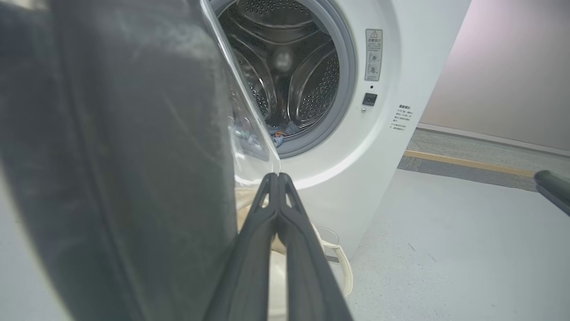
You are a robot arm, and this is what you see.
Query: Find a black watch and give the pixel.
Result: no black watch in view
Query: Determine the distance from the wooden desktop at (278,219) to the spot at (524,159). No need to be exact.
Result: not visible
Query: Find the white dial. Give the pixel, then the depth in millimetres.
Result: not visible
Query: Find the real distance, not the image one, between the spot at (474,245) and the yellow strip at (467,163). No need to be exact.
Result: approximately 545 mm
